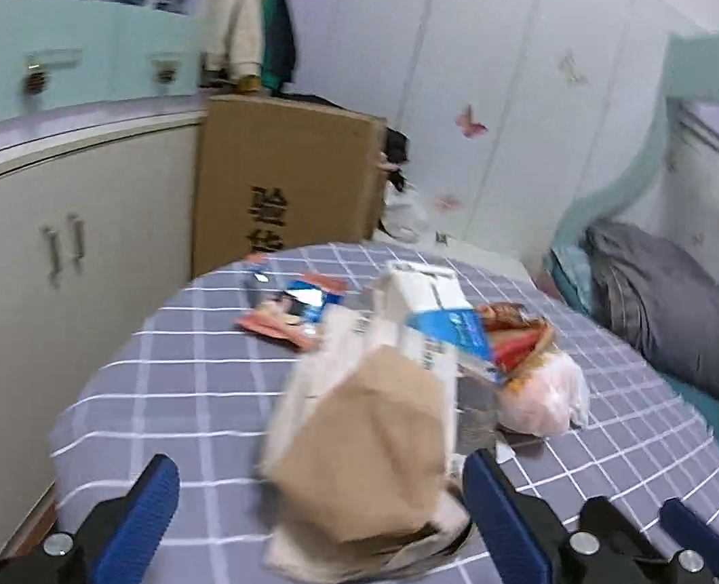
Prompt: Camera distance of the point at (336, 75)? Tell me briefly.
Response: Somewhere near 1.53 m.

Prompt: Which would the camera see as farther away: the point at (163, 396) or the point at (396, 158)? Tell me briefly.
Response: The point at (396, 158) is more distant.

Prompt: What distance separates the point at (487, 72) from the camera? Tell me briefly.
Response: 1.44 m from the camera.

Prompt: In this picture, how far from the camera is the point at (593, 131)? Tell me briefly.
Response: 1.44 m.

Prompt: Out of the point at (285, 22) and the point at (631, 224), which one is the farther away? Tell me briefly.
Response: The point at (631, 224) is the more distant one.

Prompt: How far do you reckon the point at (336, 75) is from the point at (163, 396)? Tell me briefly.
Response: Somewhere around 1.61 m.

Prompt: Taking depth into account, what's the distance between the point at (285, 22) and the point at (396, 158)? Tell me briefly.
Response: Around 0.65 m, point to point.

